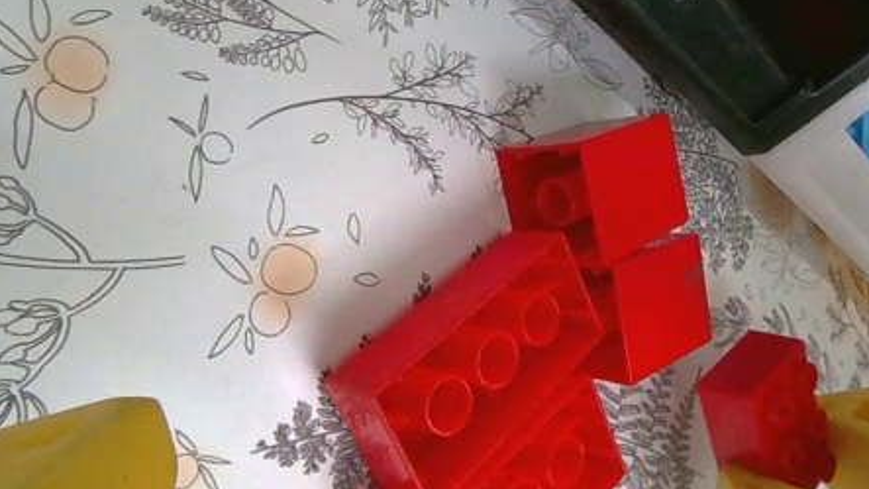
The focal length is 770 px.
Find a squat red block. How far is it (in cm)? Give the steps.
Pixel: (766, 415)
Edge pixels: (747, 332), (778, 479)
Size in pixels = sqrt((778 - 747)^2 + (479 - 332)^2) = 150 px
True size: about 4.3 cm
Distance = focal length * true size / size in pixels = 770 * 4.3 / 150 = 22.1 cm
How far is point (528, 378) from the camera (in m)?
0.183
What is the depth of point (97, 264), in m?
0.140
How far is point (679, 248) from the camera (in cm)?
21.1
